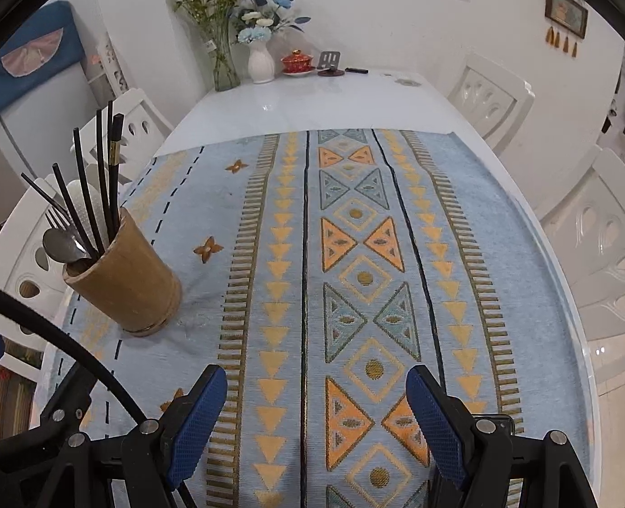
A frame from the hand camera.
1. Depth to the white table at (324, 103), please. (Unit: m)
0.657 m
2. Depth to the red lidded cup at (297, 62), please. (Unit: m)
0.804 m
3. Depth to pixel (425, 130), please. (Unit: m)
0.536 m
